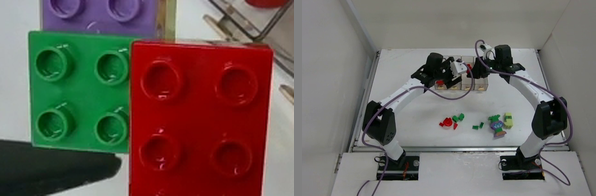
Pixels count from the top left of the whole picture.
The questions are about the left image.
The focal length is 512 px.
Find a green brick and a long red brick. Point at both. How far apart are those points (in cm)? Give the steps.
Green brick: at (76, 89), depth: about 13.6 cm
Long red brick: at (192, 167), depth: about 12.0 cm
Difference in the image plane: about 3.7 cm
Depth difference = 13.6 - 12.0 = 1.6 cm
Distance = sqrt(difference in the image plane^2 + depth difference^2) = sqrt(3.7^2 + 1.6^2) = 4.0 cm
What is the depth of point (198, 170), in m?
0.120
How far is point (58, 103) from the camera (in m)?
0.137
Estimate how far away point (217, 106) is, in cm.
11.6
